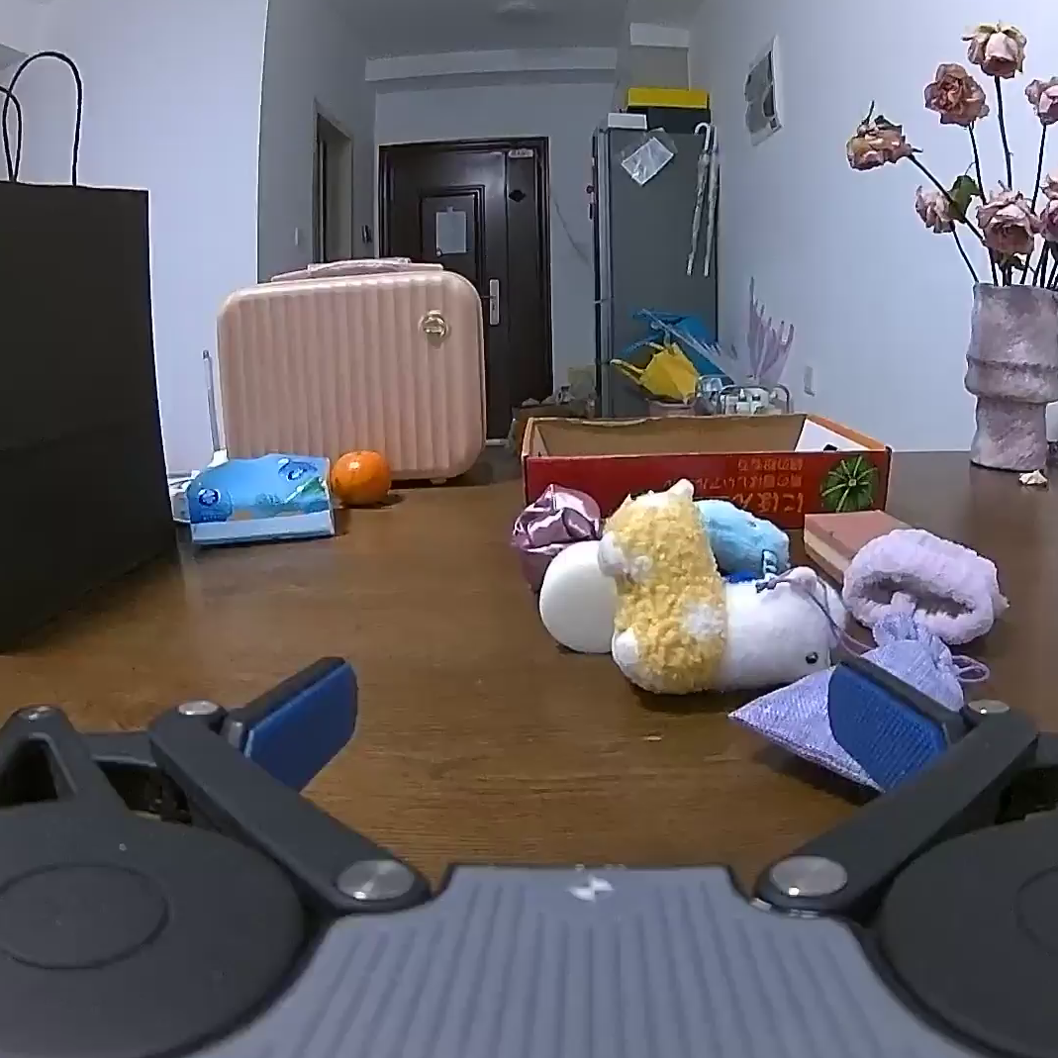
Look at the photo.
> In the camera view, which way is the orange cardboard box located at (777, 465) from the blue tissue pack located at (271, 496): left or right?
Right.
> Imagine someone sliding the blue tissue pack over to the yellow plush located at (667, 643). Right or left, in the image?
Right.
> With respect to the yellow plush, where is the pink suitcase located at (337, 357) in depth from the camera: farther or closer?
Farther.
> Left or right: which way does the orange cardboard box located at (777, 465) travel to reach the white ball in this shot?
Left.
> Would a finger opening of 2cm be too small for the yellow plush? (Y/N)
Y.
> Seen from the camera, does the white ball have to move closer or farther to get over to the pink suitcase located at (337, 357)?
Farther.
